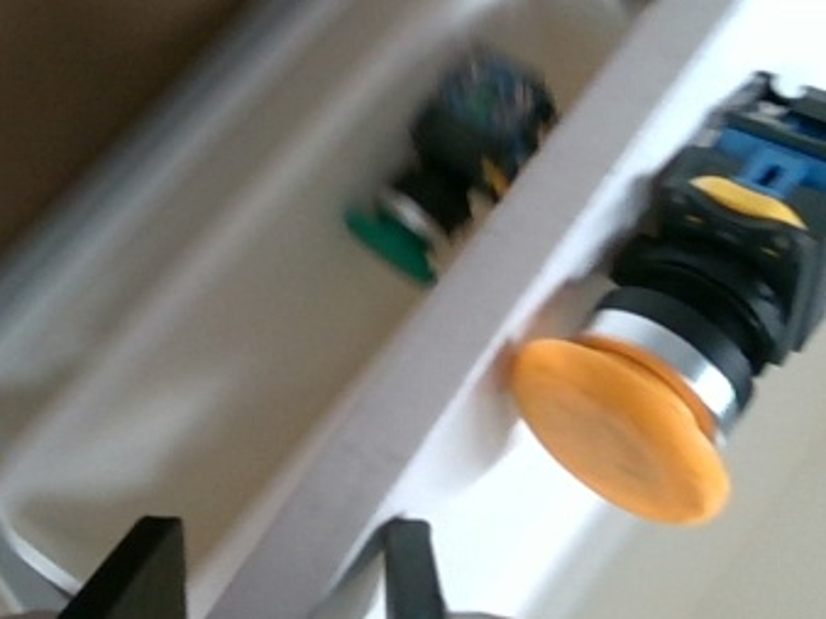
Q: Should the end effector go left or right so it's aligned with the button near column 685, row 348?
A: right
